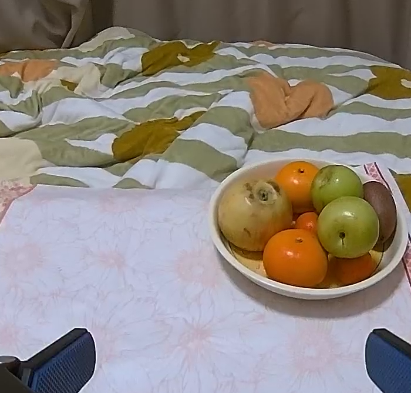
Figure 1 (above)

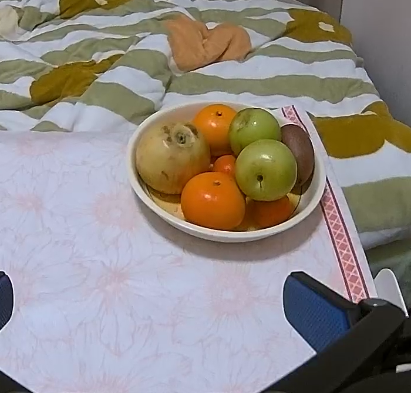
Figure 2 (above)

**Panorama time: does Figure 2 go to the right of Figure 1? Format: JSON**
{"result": "yes"}

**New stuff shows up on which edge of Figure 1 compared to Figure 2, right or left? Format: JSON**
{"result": "left"}

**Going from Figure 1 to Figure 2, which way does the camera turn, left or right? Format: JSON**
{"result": "right"}

